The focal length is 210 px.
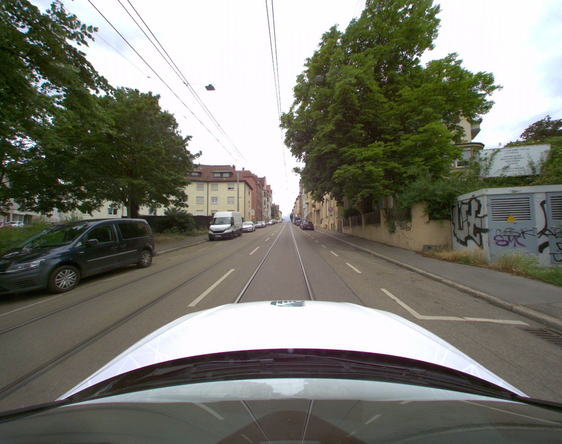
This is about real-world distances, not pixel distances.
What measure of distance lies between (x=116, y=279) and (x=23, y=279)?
5.45 feet

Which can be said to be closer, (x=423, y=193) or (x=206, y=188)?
(x=423, y=193)

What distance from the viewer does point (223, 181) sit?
146ft

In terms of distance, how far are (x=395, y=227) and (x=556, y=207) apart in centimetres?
533

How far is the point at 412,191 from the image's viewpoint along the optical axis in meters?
9.36

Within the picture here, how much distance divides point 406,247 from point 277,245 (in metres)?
7.05

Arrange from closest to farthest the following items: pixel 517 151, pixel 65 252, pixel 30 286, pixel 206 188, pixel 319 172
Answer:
pixel 30 286
pixel 65 252
pixel 517 151
pixel 319 172
pixel 206 188

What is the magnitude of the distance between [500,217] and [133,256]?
12.2 metres

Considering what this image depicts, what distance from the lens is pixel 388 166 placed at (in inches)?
454

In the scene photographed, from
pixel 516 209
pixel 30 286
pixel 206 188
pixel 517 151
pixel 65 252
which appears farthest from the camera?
pixel 206 188

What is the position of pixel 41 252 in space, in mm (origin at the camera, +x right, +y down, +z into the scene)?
(-5479, 697, 4730)

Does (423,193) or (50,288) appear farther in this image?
(423,193)

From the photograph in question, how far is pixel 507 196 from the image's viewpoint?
6.81 m

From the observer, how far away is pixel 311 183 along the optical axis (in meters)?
15.8

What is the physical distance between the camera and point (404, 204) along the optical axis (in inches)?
383

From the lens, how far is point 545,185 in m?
6.57

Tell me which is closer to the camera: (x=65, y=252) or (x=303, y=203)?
(x=65, y=252)

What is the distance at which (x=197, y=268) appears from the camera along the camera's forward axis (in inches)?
269

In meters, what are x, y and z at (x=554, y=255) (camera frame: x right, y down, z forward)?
(8.20, 1.03, 6.40)

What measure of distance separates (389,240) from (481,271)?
19.7 feet

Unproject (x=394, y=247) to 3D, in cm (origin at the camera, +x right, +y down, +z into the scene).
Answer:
(573, 137, 1102)

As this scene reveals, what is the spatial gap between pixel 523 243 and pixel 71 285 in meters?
12.8

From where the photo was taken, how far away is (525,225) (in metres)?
6.65
